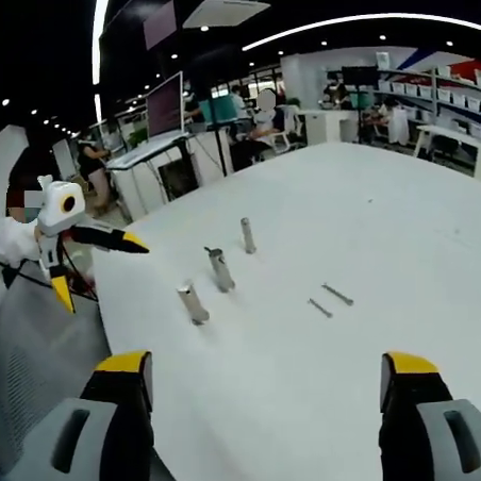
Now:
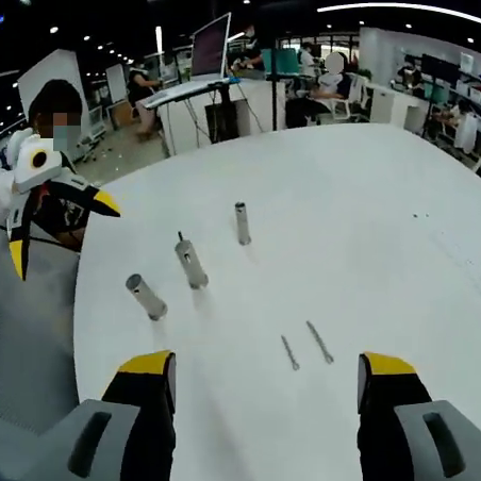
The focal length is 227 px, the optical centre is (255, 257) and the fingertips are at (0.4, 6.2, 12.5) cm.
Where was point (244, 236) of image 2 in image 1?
[250, 246]
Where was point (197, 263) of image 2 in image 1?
[226, 269]
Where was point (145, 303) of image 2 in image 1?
[190, 308]
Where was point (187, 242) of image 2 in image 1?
[217, 249]
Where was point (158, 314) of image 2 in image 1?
[202, 319]
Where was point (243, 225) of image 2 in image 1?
[248, 236]
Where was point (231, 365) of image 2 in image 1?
[279, 330]
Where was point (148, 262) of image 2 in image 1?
[178, 283]
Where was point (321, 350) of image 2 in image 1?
[341, 299]
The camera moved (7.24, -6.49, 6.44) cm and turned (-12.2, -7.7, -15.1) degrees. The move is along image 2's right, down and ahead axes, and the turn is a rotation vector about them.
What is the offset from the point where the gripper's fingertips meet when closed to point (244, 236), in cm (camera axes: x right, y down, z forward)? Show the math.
Match in image 1: (250, 246)
Lens distortion: small
Corrected for the turn = (250, 246) rotated by (12.2, 7.7, 15.1) degrees = (290, 200)
Parallax in x = 290 - 244 = 46 px
Pixels from centre = 290 - 255 = 35 px
Depth = (focal length × move right - pixels from centre × move ahead) / parallax = (227 × 7.24 - 35 × 6.44) / 46 = (1643.48 - 225.4) / 46 = 1418.08 / 46 = 30.8 cm
Right of the camera = (x - centre x) × depth / focal length = (244 - 255) × 30.8 / 227 = -1.5 cm
Down from the camera = (y - centre y) × depth / focal length = (236 - 257) × 30.8 / 227 = -2.8 cm
From the fingertips = (right, down, depth) - fingertips = (-1.5, -2.8, 30.8) - (0.4, 6.2, 12.5) = (-1.9, -9.0, 18.3) cm
Between the fingers? no
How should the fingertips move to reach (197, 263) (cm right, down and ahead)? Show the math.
Match in image 1: (226, 269)
Lens distortion: small
Corrected for the turn = (226, 269) rotated by (12.2, 7.7, 15.1) degrees = (261, 217)
Parallax in x = 261 - 197 = 64 px
Pixels from centre = 261 - 255 = 6 px
Depth = (focal length × move right - pixels from centre × move ahead) / parallax = (227 × 7.24 - 6 × 6.44) / 64 = (1643.48 - 38.64) / 64 = 1604.84 / 64 = 25.1 cm
Right of the camera = (x - centre x) × depth / focal length = (197 - 255) × 25.1 / 227 = -6.4 cm
Down from the camera = (y - centre y) × depth / focal length = (263 - 257) × 25.1 / 227 = 0.7 cm
From the fingertips = (right, down, depth) - fingertips = (-6.4, 0.7, 25.1) - (0.4, 6.2, 12.5) = (-6.8, -5.5, 12.6) cm
Between the fingers? no
